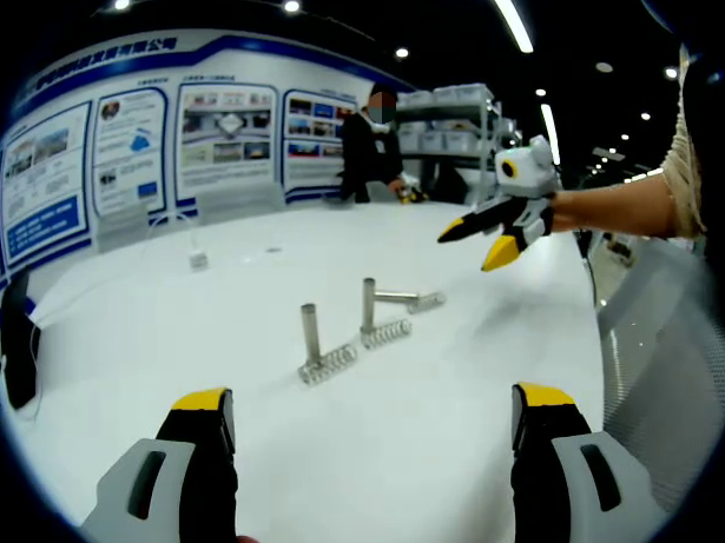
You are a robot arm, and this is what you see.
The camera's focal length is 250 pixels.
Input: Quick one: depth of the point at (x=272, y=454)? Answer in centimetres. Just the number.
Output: 11.9
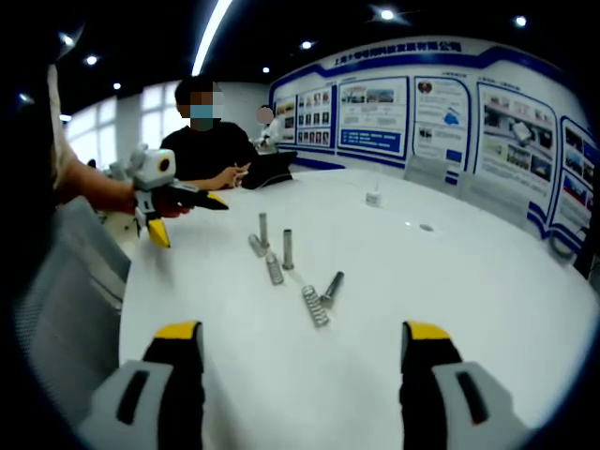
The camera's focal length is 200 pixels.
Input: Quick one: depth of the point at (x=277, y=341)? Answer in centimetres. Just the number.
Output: 16.7
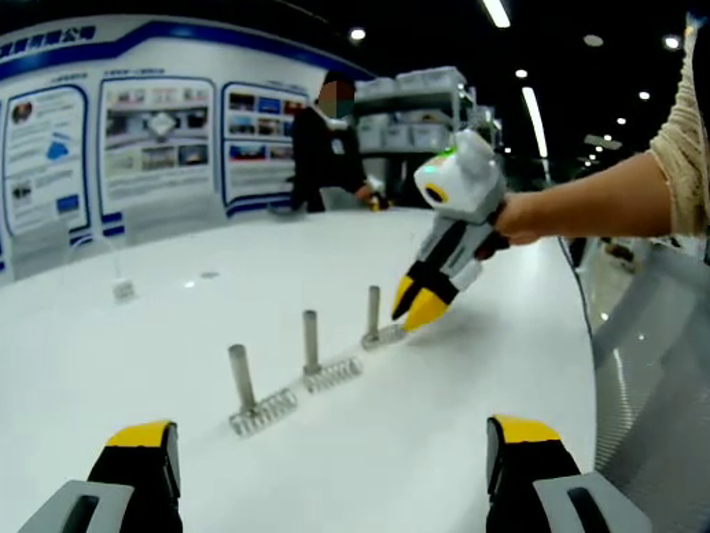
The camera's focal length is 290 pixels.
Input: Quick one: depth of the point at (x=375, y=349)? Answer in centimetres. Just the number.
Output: 28.4
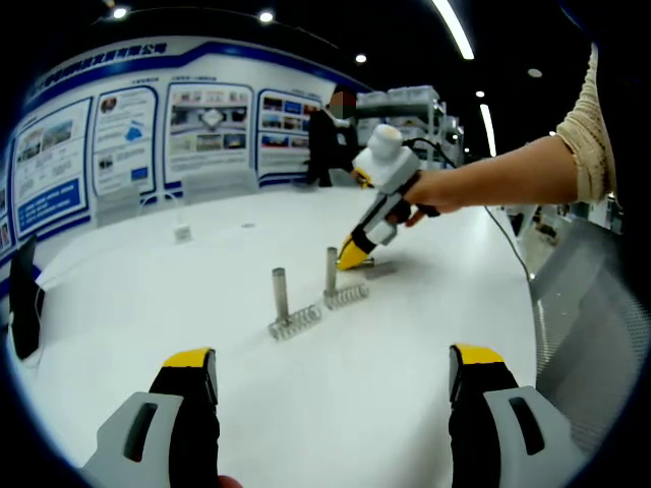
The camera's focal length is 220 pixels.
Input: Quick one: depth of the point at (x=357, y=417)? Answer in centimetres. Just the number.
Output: 11.1
